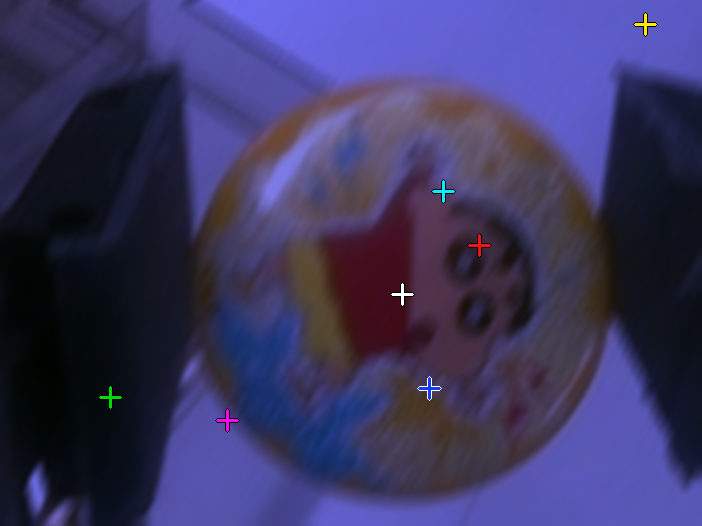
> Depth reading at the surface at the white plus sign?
0.088m
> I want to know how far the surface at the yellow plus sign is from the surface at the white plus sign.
0.335m
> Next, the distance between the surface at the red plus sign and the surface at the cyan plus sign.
0.006m
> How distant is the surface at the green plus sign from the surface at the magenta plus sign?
0.192m
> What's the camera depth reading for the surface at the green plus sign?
0.074m
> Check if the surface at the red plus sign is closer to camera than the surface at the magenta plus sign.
yes
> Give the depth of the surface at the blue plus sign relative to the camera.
0.087m
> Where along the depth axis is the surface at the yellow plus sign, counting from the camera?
0.389m
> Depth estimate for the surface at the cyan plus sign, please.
0.089m
